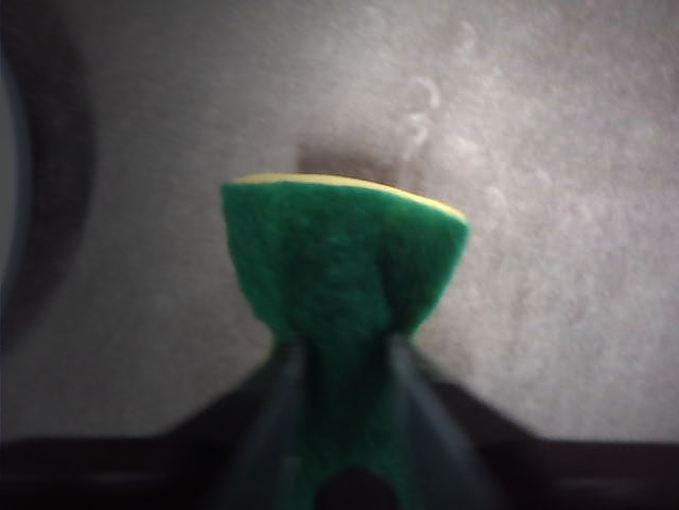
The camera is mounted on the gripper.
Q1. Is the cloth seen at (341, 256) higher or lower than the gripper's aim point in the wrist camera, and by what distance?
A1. You need 24 millimeters up.

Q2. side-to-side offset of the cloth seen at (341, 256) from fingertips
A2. It's 2 millimeters left.

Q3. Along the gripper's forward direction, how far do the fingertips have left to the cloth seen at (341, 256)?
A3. Still 7 millimeters.

